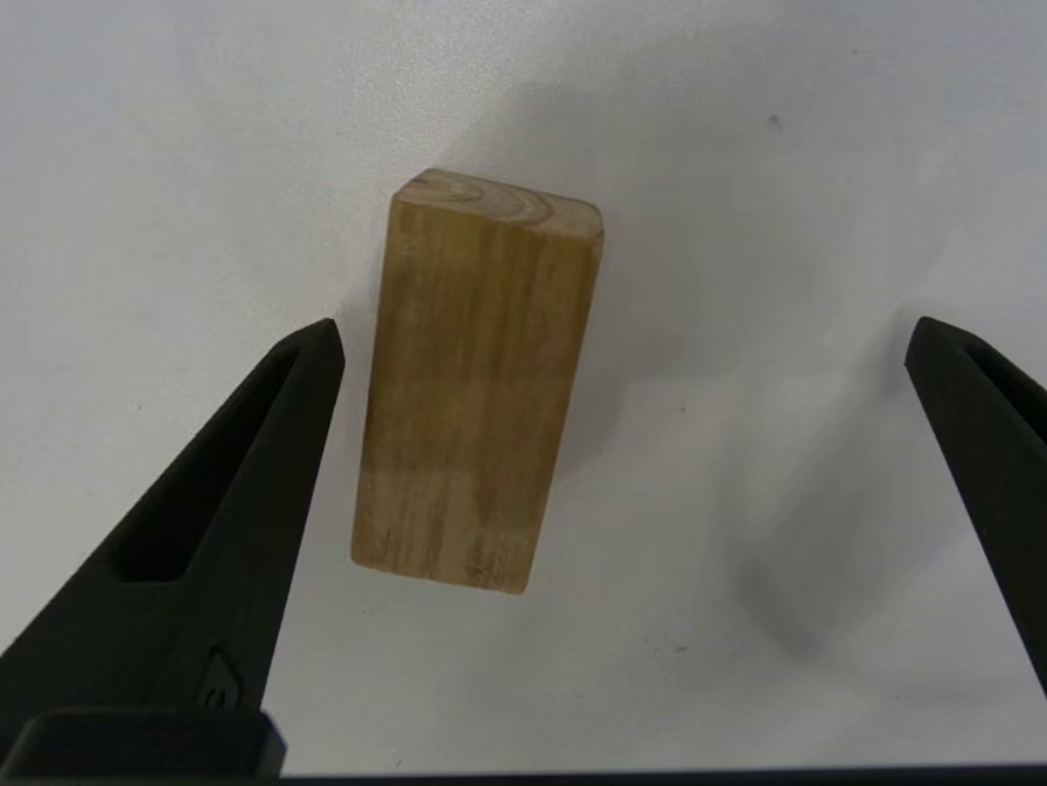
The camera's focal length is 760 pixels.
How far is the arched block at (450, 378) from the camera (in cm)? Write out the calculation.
True span ~ 2.8 cm
Edge pixels: (373, 363), (569, 402)
Span in the image = sqrt((569 - 373)**2 + (402 - 363)**2) = 200 px
Depth = focal length * true span / span in the image = 760 * 2.8 / 200 = 10.6 cm
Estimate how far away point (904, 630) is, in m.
0.161
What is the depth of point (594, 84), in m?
0.120
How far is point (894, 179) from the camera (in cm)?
12.5
